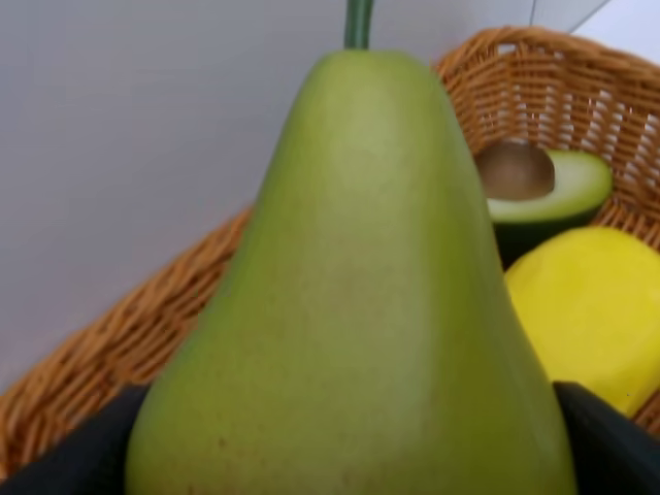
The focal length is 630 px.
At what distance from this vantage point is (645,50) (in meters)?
0.395

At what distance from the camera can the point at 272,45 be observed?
0.952 ft

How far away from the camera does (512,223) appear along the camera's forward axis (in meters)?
0.281

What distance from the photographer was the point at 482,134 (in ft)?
1.171

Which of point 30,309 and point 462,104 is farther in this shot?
point 462,104

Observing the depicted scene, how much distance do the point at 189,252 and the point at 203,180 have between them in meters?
0.035

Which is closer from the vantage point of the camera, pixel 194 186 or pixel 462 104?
pixel 194 186

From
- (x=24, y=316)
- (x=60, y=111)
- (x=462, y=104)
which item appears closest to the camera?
(x=60, y=111)

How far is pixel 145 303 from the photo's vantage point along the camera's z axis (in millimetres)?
277

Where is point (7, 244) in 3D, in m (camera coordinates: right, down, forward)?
(-0.128, 0.000, 0.250)

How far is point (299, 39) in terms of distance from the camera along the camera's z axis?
29.9cm

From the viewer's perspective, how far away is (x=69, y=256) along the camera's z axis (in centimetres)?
27.0

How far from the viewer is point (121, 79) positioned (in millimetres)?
244

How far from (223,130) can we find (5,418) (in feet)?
0.503

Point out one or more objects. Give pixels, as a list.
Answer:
- pear (351, 310)

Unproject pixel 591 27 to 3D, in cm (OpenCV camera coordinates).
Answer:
(17.1, -14.3, 41.8)

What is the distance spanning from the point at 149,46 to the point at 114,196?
2.58 inches
